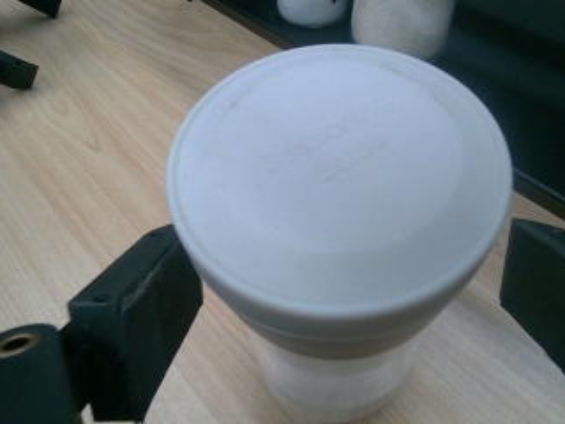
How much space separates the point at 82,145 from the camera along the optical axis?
265 millimetres

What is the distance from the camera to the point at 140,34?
1.071ft

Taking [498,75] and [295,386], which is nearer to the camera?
[295,386]

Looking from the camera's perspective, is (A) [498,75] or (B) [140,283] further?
(A) [498,75]

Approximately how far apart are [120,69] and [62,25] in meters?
0.10

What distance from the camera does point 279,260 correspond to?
0.260 feet

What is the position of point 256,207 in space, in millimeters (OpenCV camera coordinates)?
(-5, -1, 87)

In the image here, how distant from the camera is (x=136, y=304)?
0.07 meters

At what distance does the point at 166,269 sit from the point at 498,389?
138mm

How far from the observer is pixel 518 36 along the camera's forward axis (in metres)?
0.27

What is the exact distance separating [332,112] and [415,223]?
1.50 inches

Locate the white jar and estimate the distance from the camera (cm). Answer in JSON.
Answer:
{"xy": [338, 212], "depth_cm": 8.4}

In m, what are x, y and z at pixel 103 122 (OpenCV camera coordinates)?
(-0.123, -0.062, 0.275)

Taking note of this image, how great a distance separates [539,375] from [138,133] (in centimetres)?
26.0

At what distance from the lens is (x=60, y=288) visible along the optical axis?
20.8cm

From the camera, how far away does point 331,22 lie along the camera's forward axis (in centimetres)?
28.5

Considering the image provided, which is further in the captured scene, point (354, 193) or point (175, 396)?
point (175, 396)

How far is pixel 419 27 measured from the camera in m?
0.23
